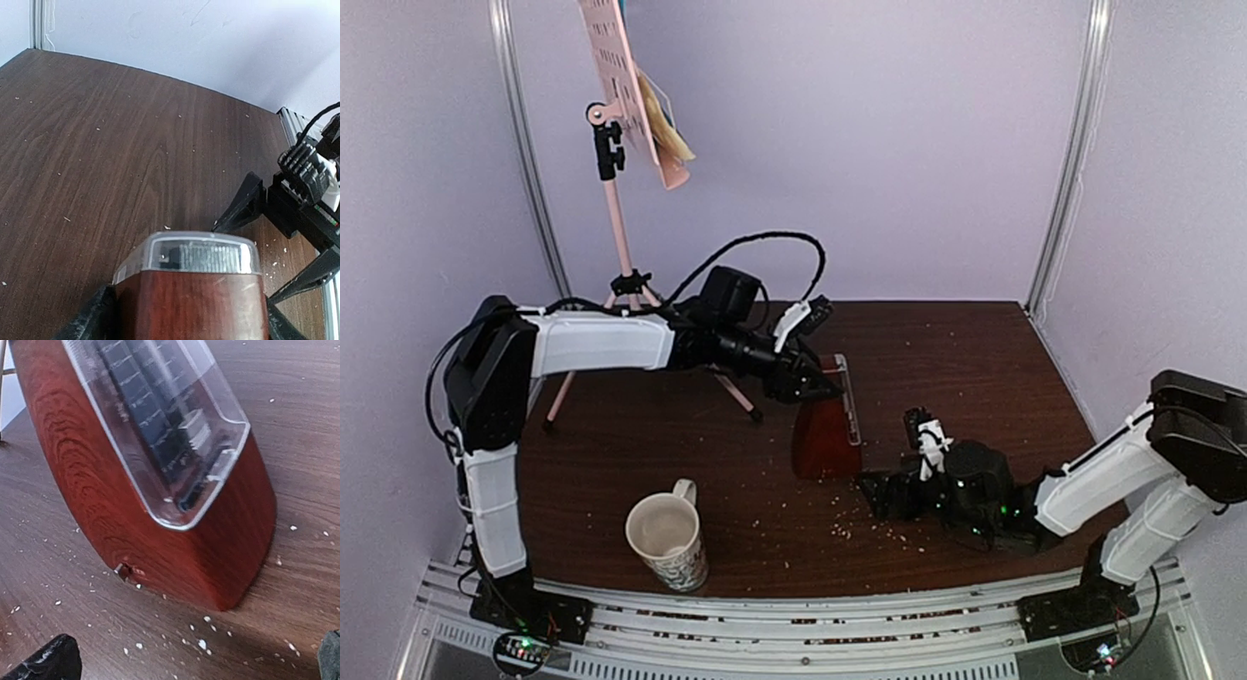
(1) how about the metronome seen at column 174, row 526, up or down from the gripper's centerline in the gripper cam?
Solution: up
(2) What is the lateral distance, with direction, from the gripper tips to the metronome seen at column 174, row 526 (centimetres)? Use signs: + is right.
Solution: -1.0
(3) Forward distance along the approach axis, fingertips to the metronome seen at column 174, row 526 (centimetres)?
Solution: 4.3
